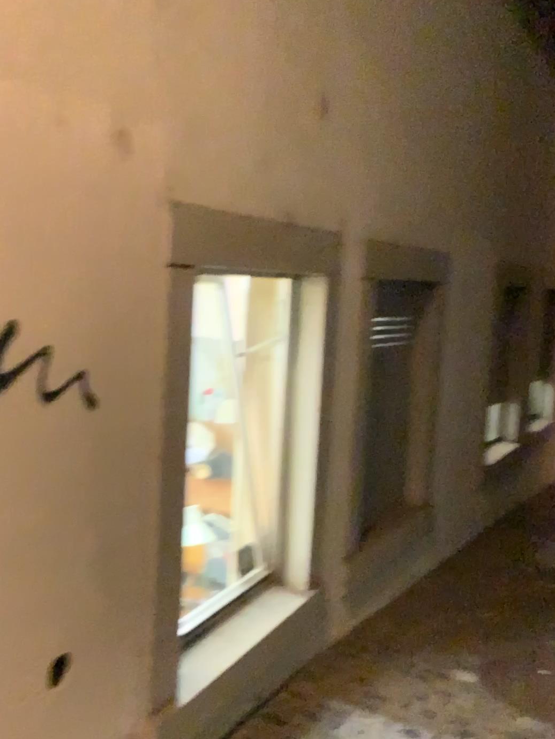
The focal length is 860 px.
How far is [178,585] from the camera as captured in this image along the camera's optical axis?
217 cm

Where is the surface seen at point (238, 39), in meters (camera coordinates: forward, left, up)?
(2.19, 0.10, 0.84)

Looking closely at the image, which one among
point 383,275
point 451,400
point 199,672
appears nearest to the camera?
point 199,672

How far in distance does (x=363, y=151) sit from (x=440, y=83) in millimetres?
895

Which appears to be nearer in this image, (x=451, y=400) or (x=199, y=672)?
(x=199, y=672)

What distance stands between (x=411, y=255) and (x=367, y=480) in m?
0.97

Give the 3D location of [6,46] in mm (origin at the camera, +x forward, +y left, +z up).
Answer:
(1452, 455, 542)

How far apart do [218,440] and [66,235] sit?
99 cm

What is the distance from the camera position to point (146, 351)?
77.5 inches

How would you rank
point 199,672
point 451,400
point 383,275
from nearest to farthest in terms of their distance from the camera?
point 199,672, point 383,275, point 451,400

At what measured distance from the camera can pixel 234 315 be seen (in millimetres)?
3236

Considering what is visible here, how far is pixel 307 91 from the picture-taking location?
8.51 feet

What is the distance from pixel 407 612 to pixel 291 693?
1103 mm

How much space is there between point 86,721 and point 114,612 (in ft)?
0.77

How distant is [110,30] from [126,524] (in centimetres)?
105

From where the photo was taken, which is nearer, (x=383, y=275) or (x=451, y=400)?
(x=383, y=275)

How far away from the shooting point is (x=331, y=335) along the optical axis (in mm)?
3054

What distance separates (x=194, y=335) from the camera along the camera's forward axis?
2149 millimetres

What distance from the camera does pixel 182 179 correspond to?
201 cm

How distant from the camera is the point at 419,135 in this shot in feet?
11.6

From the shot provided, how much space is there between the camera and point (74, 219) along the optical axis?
1.67 metres

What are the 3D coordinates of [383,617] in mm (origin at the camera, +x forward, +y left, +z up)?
(3757, -466, -1088)
